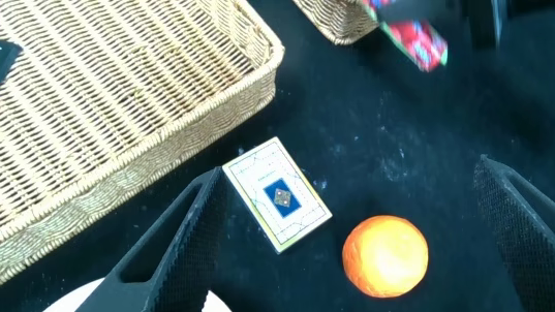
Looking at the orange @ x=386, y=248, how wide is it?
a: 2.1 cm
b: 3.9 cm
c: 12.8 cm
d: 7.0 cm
d
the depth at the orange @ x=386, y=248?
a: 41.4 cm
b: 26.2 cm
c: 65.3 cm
b
